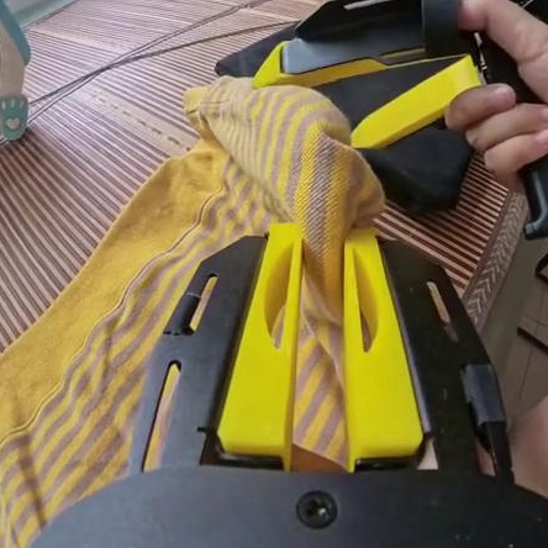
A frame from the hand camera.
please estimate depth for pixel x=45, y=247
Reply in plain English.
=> 32 cm or so.
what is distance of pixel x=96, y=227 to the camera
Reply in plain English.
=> Approximately 33 cm.
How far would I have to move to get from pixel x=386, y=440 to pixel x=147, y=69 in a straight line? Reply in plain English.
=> Roughly 60 cm in a straight line.
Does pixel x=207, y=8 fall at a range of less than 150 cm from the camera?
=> Yes
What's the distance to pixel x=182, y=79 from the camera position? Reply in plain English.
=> I'd estimate 46 cm.
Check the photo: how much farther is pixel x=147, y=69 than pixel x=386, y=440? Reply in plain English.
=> About 42 cm further away.
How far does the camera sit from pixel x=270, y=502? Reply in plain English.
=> About 5 cm from the camera.
